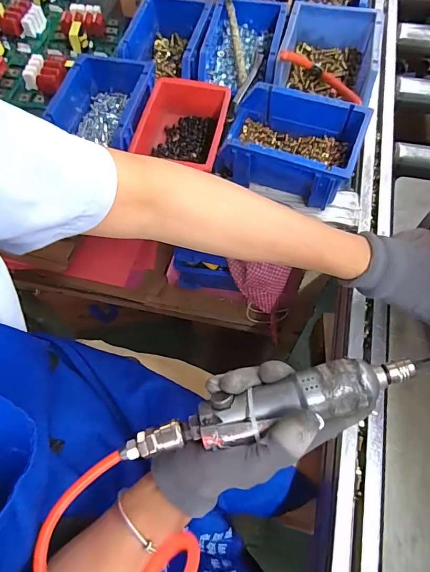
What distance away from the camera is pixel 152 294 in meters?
0.818

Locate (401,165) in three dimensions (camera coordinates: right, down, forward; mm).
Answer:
(280, -181, 563)

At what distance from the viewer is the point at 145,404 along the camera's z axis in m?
0.437

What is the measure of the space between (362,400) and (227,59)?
0.491 meters

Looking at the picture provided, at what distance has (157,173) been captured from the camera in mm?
319

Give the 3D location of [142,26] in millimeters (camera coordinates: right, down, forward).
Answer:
(-110, -397, 574)

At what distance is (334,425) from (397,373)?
0.066 m

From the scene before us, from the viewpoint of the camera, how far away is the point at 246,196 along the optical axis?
33.6 cm

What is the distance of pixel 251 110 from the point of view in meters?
0.478

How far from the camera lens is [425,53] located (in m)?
0.698

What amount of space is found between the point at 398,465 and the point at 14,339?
0.359 m

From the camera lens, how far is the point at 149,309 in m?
0.820

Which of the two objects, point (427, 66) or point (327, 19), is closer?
point (327, 19)

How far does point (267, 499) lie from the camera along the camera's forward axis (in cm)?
44.5

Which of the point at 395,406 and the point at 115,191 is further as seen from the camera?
the point at 395,406

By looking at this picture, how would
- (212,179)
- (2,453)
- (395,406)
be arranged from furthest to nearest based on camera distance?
(395,406)
(212,179)
(2,453)

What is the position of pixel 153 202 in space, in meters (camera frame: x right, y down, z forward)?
(-0.051, -0.070, 0.316)

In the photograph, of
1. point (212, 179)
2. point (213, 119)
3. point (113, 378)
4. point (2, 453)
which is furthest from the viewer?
point (213, 119)

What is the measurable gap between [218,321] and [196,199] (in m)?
0.505

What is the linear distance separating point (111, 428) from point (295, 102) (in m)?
0.429

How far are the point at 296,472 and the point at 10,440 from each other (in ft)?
1.025

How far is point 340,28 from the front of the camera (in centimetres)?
53.5

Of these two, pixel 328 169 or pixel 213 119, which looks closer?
pixel 328 169
